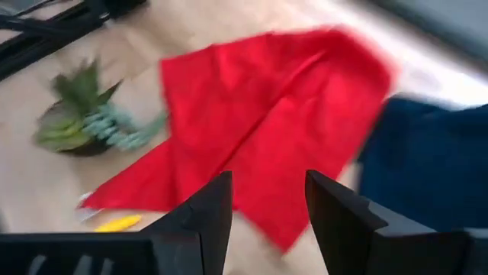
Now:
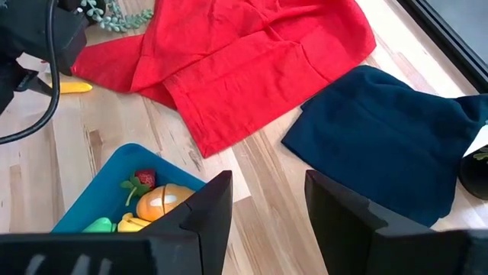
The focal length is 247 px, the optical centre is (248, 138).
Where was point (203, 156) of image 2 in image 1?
[283, 252]
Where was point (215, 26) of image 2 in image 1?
[235, 106]
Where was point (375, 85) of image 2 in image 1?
[415, 116]
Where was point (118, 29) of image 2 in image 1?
[139, 144]
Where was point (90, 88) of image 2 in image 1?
[139, 218]
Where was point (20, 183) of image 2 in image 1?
out of view
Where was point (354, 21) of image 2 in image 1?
[365, 58]
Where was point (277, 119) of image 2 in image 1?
hidden
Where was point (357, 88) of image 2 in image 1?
[397, 124]
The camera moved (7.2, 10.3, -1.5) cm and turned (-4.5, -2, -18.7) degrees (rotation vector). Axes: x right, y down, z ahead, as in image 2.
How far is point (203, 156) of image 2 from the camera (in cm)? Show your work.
Same point in image 1: (283, 252)
Lens distortion: small
Corrected for the turn = (283, 252) rotated by (4.5, 2, 18.7) degrees = (256, 236)
Disparity in y = 236 - 156 = 80 px
Pixels from centre = 236 - 138 = 98 px
Depth = (focal length · move down - pixels from centre · move ahead) / disparity = (247 · 10.3 - 98 · (-1.5)) / 80 = (2544.1 - (-147)) / 80 = 2691.1 / 80 = 33.6 cm
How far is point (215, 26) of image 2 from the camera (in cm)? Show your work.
Same point in image 1: (235, 106)
Lens distortion: small
Corrected for the turn = (235, 106) rotated by (4.5, 2, 18.7) degrees = (258, 85)
Disparity in y = 85 - 26 = 59 px
Pixels from centre = 85 - 138 = -53 px
Depth = (focal length · move down - pixels from centre · move ahead) / disparity = (247 · 10.3 - (-53) · (-1.5)) / 59 = (2544.1 - 79.5) / 59 = 2464.6 / 59 = 41.8 cm
